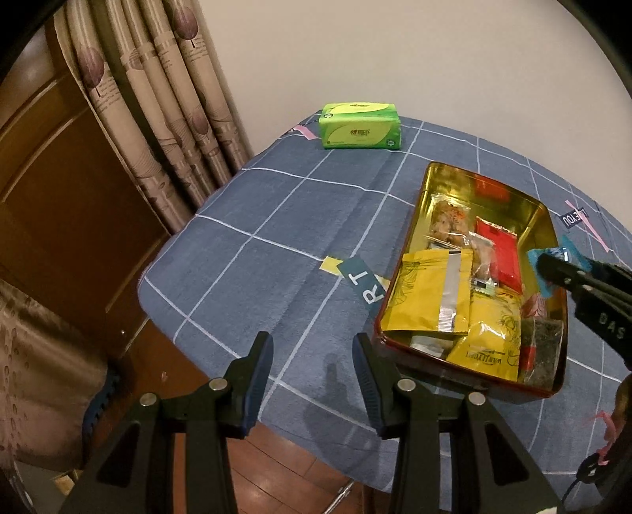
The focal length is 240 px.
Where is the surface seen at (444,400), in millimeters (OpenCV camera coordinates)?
(46, 45, 67)

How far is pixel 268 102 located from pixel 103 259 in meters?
0.772

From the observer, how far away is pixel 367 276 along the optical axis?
0.233m

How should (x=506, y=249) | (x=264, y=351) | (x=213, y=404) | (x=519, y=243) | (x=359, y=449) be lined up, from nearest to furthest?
(x=213, y=404) < (x=264, y=351) < (x=359, y=449) < (x=506, y=249) < (x=519, y=243)

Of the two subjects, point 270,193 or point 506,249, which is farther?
point 270,193

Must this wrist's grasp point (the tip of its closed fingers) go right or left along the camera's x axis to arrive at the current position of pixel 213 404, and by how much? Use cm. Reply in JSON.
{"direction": "left", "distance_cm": 3.1}

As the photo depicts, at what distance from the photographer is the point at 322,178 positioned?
0.337 metres

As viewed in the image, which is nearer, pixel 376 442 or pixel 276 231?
pixel 376 442

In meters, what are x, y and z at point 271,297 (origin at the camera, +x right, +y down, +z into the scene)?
(-0.039, 0.025, 0.238)

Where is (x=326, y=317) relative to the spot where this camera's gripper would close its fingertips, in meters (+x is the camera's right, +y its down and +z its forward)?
(0.014, 0.006, 0.086)

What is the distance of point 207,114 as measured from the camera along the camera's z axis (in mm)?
623

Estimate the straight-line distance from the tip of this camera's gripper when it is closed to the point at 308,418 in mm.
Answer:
90

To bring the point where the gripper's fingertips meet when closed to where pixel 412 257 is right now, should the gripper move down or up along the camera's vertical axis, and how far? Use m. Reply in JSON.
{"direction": "up", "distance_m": 0.049}

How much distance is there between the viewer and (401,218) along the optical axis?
26.7cm

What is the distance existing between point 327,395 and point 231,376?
121 mm

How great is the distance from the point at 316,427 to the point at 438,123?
22.76 inches

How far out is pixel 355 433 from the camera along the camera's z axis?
15.6 cm

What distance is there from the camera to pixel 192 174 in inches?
26.62

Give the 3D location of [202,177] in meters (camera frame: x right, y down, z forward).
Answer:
(-0.367, -0.317, 0.711)

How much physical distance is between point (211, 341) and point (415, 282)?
19.8 centimetres

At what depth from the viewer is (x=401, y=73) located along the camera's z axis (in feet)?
1.177

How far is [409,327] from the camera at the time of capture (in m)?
0.166

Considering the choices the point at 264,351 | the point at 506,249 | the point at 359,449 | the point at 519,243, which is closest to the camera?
the point at 264,351

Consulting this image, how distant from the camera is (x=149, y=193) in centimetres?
57.8

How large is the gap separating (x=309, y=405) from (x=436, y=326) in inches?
4.54

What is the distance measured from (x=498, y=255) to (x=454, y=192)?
0.387 ft
